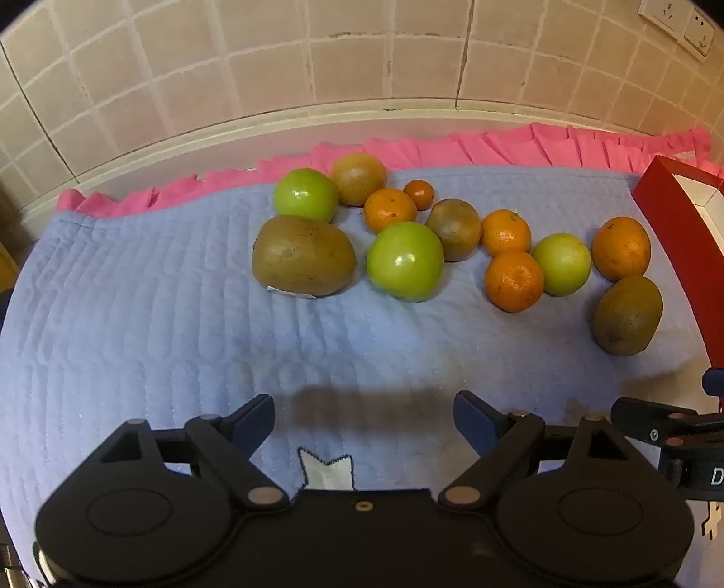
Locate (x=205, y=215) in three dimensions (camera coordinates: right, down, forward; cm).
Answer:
(-12.5, -7.8, 23.7)

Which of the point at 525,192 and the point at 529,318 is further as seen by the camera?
the point at 525,192

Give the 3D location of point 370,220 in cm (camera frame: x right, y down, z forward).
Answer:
(0.5, -6.6, 23.3)

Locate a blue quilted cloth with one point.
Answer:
(136, 294)

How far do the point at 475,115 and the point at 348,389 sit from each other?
306mm

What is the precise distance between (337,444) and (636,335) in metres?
0.21

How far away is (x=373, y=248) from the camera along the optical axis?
202mm

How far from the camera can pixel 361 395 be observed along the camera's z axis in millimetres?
193

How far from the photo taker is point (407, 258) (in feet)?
0.63

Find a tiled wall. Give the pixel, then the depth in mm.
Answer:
[317,59], 236 mm

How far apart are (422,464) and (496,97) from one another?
1.163 feet

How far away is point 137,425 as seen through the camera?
3.06 inches

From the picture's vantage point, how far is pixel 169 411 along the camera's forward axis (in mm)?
151

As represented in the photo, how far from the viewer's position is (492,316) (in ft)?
0.70

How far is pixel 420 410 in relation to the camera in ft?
0.62

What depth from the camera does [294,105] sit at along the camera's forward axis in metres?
0.28

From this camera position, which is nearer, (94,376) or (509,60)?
(94,376)

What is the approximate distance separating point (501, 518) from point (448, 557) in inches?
0.54

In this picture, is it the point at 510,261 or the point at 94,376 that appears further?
the point at 510,261
